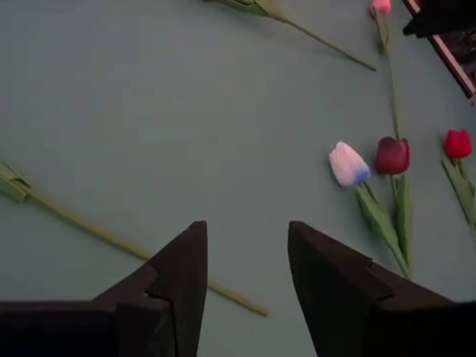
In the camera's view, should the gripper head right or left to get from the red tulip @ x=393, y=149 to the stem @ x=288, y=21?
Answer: left
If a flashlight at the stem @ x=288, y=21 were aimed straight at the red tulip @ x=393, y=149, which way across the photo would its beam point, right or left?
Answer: right
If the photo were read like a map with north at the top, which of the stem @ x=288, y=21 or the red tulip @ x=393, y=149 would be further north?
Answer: the stem
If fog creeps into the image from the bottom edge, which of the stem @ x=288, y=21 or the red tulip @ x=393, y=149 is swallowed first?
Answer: the red tulip
